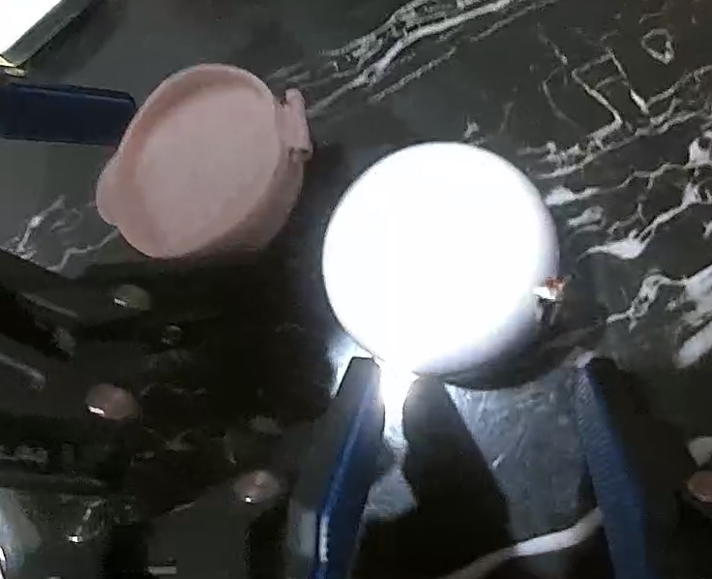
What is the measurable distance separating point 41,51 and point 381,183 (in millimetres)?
209

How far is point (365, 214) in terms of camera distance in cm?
12.0

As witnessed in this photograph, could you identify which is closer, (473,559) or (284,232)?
(473,559)

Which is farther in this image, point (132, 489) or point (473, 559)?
point (132, 489)

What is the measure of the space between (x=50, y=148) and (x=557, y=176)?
19.1 centimetres

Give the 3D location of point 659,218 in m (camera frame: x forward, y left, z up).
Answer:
(0.133, -0.075, 0.017)

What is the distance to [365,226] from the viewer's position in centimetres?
11.9

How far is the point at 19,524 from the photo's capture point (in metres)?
0.180

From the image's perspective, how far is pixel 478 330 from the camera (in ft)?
0.342

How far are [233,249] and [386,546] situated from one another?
8.4 centimetres

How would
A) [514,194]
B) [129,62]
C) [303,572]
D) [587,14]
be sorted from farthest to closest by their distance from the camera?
1. [129,62]
2. [587,14]
3. [514,194]
4. [303,572]

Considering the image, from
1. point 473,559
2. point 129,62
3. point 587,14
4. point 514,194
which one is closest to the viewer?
point 514,194

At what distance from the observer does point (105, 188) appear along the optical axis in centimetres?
16.5

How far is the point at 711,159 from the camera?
0.131 metres

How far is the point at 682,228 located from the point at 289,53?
0.132 meters

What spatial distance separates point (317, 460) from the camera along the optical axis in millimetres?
91

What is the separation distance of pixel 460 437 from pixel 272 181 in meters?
0.078

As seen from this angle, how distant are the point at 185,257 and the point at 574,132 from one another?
107 mm

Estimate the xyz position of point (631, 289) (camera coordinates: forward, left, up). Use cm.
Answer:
(13.2, -6.6, -0.1)

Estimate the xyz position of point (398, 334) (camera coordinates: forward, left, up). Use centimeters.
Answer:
(11.0, -0.8, -0.8)

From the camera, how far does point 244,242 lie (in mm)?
153

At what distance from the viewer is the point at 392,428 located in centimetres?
14.5

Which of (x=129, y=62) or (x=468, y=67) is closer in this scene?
(x=468, y=67)
